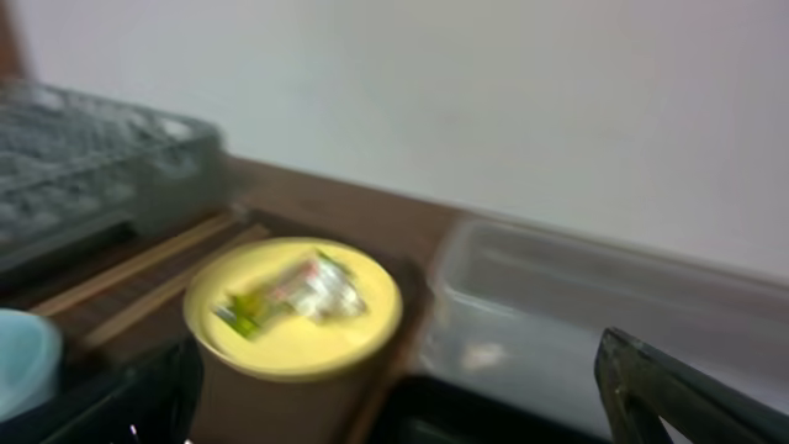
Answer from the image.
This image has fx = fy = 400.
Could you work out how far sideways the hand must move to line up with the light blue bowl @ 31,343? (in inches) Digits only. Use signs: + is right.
-9.7

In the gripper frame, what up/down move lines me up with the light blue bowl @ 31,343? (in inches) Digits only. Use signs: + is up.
-4.7

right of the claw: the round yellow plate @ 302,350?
Nope

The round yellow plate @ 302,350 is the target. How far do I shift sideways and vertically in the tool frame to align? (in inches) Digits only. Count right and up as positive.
-3.0, -6.6

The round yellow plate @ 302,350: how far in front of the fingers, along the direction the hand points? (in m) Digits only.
0.186

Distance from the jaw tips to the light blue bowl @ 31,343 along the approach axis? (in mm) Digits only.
138

